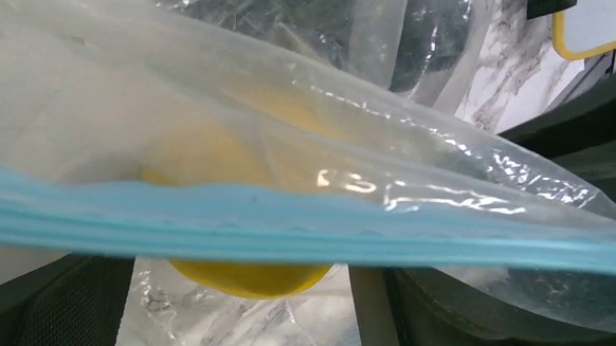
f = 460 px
Euclidean distance, fingertips → the stiffer zipper strip at <234, 225>? 2.9cm
